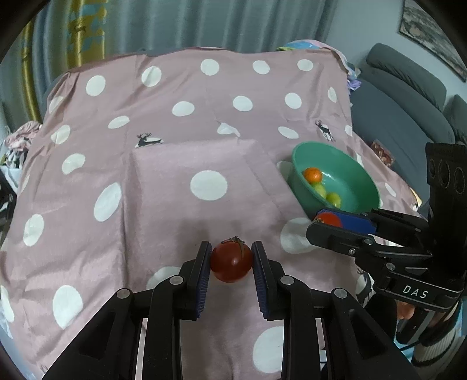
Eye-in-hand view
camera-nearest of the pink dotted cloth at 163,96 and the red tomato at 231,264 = red tomato
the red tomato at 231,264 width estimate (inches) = 1
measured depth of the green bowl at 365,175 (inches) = 13
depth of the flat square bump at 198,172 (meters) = 0.34
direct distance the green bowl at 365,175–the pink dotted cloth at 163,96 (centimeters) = 60
